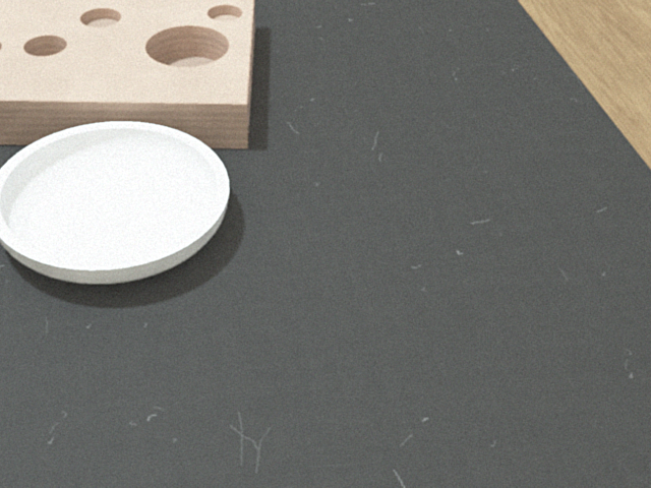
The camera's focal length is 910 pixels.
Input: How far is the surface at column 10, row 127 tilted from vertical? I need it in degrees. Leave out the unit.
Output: 0
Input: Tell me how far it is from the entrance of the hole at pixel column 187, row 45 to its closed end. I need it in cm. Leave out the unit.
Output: 1.7
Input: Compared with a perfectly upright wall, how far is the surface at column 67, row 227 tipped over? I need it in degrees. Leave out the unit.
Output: 90
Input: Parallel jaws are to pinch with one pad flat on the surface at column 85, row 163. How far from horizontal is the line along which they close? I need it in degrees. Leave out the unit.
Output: 52
